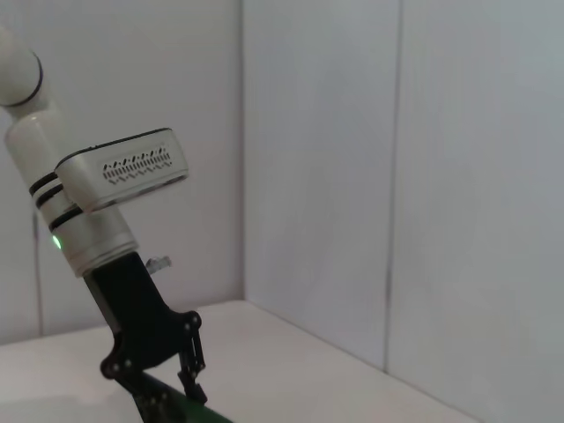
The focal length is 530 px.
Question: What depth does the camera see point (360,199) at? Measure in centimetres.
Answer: 76.9cm

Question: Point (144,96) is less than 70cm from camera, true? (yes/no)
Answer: no

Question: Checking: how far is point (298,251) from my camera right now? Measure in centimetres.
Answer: 91.5cm

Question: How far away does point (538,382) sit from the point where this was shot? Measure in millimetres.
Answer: 565mm

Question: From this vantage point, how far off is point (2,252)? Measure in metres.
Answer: 0.849m

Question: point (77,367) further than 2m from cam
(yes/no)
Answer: no

